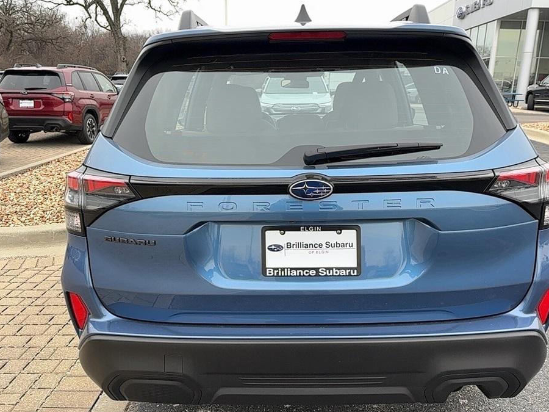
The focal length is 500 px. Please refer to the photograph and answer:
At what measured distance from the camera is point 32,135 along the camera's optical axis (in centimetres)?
1441

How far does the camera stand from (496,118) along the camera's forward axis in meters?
2.01

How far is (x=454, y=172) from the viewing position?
1.82 metres

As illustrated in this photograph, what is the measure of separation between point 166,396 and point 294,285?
701 millimetres

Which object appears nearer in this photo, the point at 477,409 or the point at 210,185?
the point at 210,185

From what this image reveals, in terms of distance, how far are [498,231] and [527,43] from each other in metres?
29.1

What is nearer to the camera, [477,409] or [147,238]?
[147,238]

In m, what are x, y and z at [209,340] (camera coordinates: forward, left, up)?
(1.86, 0.24, -0.50)

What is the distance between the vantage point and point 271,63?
2089 millimetres

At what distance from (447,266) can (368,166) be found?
0.47 m

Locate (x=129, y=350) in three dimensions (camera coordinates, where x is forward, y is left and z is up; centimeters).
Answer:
(191, 55, -55)

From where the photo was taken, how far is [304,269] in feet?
6.07

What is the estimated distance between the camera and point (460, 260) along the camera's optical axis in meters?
1.84

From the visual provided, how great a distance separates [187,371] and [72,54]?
61.1 metres

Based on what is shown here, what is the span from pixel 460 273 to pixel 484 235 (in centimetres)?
16

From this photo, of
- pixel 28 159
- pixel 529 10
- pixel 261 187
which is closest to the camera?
pixel 261 187

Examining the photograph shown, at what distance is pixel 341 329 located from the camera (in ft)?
6.15

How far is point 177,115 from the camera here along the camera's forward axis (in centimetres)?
210

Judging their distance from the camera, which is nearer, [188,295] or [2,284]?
[188,295]

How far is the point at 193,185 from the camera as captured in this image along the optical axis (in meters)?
1.83

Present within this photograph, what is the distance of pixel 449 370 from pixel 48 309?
2970 mm

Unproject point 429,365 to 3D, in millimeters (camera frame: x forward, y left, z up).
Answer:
(1861, -574, -593)

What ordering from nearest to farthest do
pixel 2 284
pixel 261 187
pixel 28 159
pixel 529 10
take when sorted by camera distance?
pixel 261 187 < pixel 2 284 < pixel 28 159 < pixel 529 10
